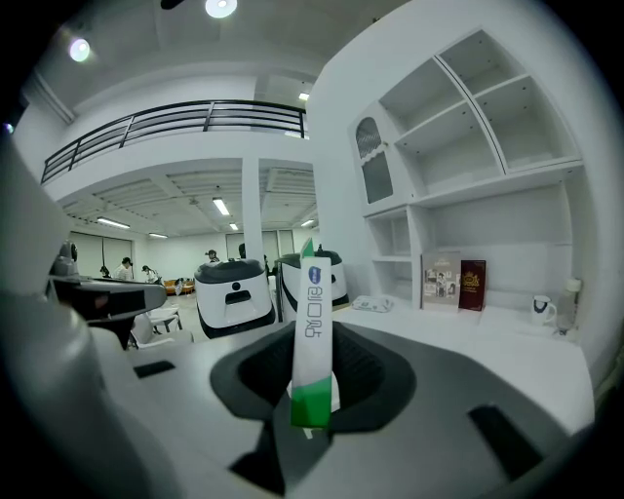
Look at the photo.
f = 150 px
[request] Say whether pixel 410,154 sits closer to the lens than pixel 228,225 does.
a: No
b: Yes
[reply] b
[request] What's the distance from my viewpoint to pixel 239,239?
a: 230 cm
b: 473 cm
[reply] b
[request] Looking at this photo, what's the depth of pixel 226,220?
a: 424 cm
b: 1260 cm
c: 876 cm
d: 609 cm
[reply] a
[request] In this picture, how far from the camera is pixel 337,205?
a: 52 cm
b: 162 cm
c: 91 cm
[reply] b
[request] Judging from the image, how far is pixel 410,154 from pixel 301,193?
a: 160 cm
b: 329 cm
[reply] b
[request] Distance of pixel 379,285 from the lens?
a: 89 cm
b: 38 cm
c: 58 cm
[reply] a
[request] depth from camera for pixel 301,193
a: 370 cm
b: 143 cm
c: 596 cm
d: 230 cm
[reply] a
